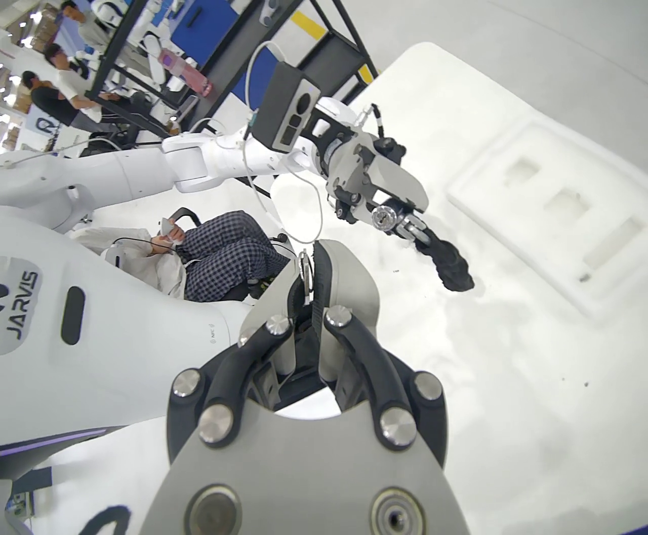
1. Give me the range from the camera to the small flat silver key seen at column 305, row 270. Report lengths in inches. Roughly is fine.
5
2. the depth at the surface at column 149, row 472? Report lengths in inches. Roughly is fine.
65
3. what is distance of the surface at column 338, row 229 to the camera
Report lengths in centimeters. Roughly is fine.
62
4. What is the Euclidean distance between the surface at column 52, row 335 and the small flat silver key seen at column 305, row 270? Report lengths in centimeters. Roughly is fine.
31
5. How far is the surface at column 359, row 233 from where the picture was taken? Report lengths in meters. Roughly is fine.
0.59
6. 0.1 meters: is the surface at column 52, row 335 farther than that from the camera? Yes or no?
yes
